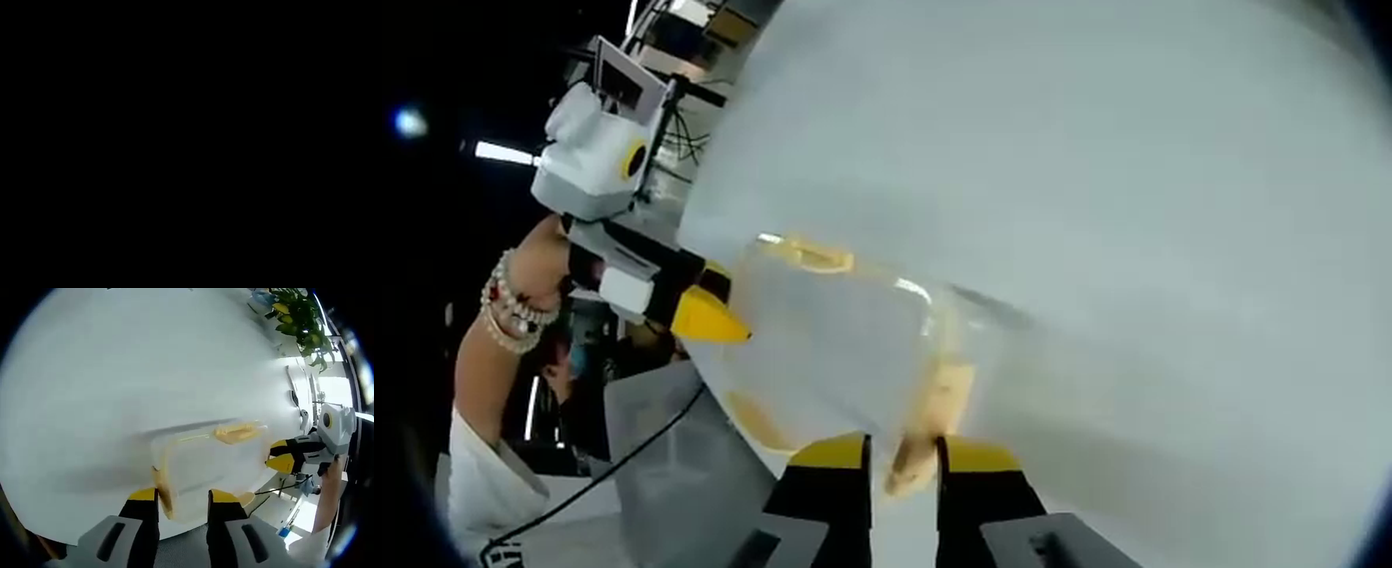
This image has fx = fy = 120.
what is distance of the yellow latch at pixel (162, 489) to the camera
Round it.
=> Roughly 11 cm.
Judge whether the point at (248, 385) lies more than 40 cm away from the camera. (yes/no)
=> No
distance from camera to the point at (106, 432)? Round it.
=> 14 cm or so.
